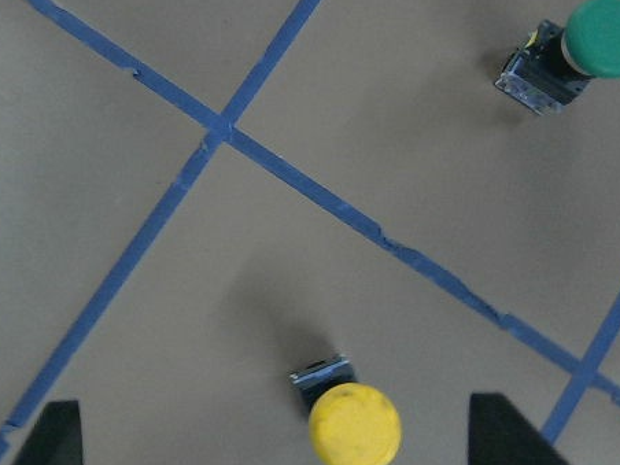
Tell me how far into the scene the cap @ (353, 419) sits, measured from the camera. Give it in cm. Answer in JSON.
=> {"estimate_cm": 27.6}
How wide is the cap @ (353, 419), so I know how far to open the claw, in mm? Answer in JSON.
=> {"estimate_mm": 39}
